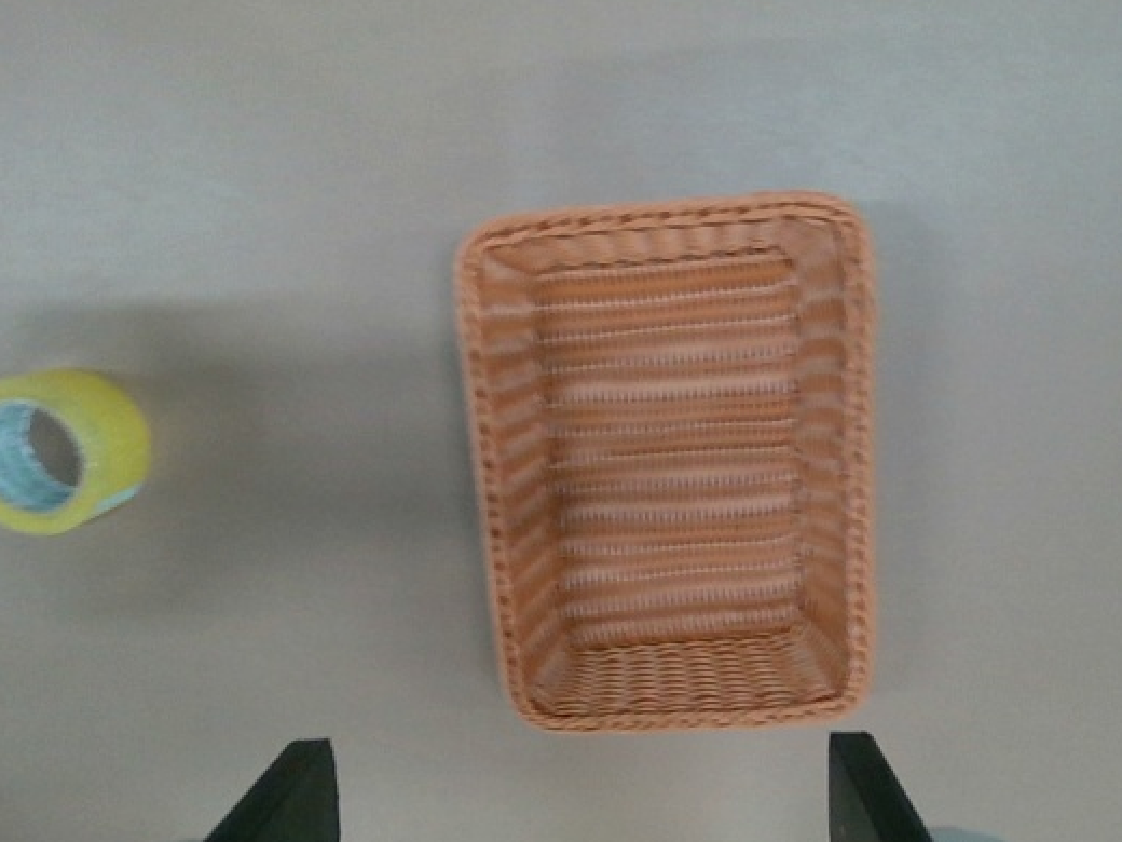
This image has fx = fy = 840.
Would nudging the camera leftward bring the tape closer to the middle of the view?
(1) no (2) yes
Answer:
2
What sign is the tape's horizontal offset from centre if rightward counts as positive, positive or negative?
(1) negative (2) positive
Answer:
1
